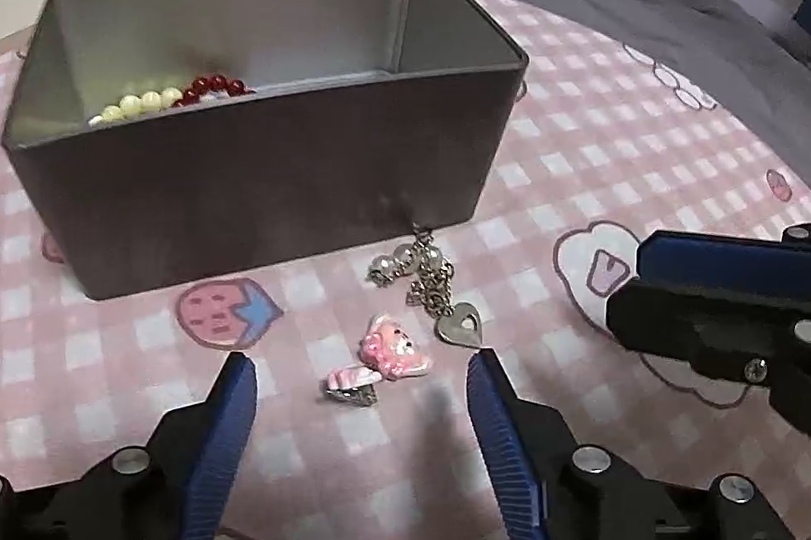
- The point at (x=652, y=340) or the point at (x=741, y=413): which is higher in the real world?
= point at (x=652, y=340)
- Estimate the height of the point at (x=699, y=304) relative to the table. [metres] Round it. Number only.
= 0.06
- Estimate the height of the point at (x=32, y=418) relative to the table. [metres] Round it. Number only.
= 0.00
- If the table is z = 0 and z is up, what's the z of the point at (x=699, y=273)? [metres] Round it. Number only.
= 0.05
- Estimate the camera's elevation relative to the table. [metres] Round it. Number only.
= 0.14
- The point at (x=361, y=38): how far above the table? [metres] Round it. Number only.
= 0.02
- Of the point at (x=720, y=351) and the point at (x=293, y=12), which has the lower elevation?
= point at (x=293, y=12)
